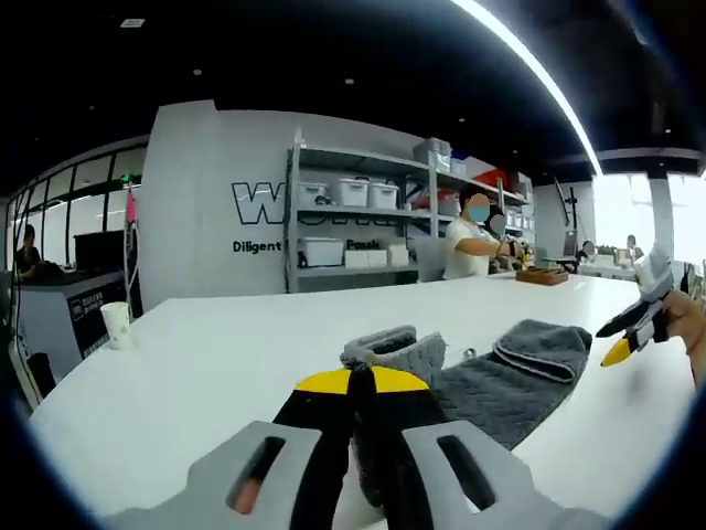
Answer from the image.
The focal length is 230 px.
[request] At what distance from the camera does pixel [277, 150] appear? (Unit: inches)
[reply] Roughly 92.0 inches from the viewpoint.
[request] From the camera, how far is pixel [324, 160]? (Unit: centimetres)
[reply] About 227.4 centimetres from the camera.
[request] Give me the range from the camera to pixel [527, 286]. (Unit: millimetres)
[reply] Its depth is about 924 millimetres.
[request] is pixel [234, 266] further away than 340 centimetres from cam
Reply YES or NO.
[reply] NO
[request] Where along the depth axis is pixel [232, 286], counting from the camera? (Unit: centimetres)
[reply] Close to 223.5 centimetres.
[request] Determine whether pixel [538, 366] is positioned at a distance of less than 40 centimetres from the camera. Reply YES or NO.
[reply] YES
